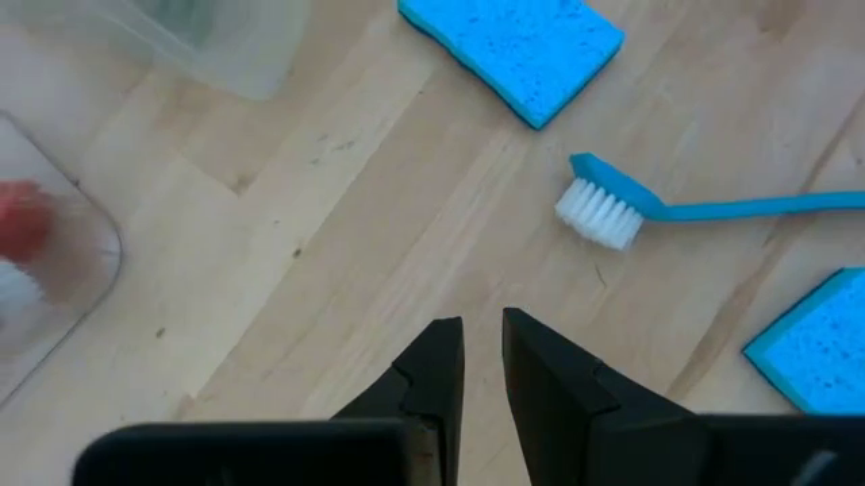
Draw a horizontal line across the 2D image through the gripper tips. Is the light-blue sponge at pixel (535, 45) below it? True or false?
false
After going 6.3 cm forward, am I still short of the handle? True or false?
true
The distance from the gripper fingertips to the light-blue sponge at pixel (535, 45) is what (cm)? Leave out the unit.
16.5
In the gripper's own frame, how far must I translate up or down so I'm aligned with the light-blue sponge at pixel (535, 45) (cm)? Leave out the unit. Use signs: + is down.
-7.6
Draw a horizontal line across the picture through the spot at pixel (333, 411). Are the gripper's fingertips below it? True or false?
false
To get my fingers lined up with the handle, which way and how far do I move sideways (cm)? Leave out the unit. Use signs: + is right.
16.9
